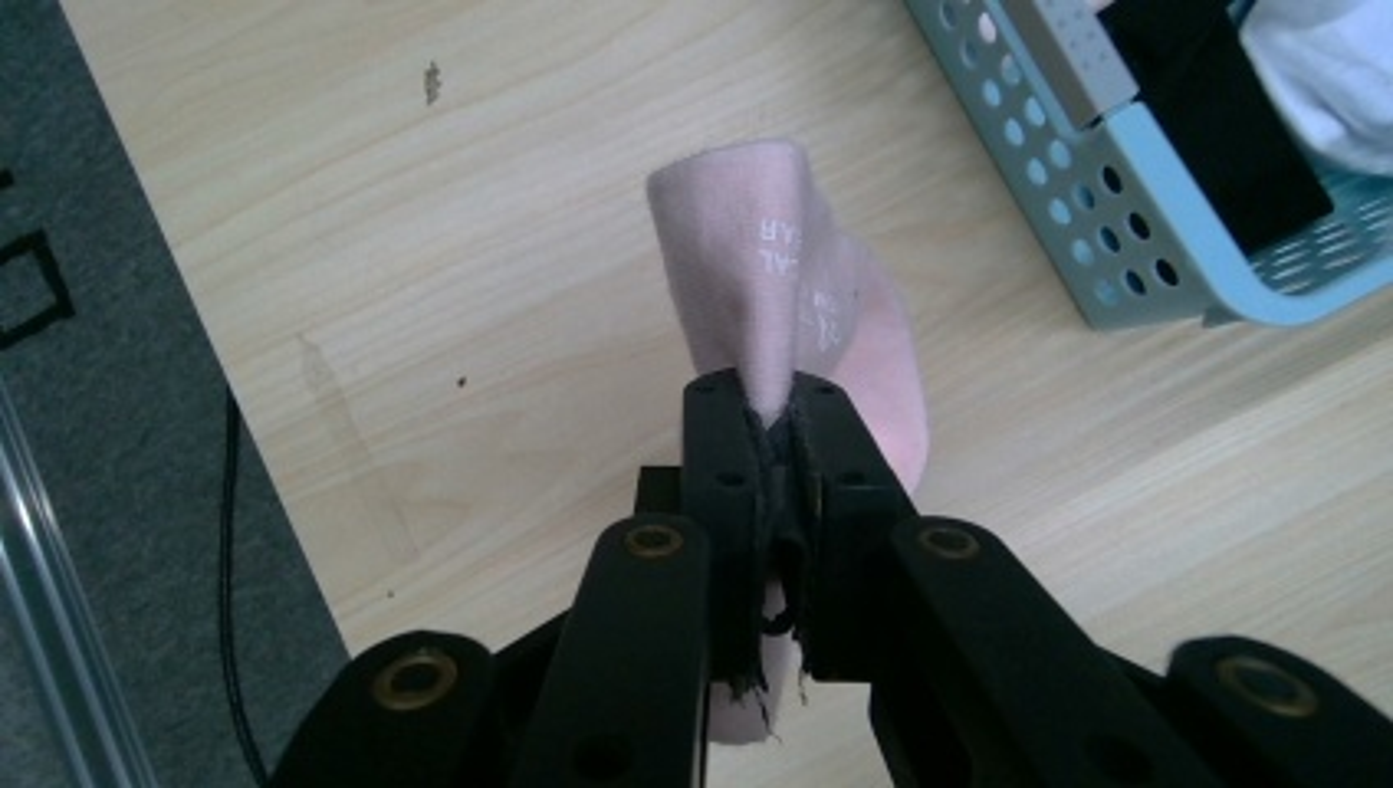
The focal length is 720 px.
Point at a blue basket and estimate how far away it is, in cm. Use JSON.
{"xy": [1154, 267], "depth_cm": 20.1}
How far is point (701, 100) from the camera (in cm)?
25.7
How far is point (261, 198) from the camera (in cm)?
25.7
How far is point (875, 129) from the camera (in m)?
0.256
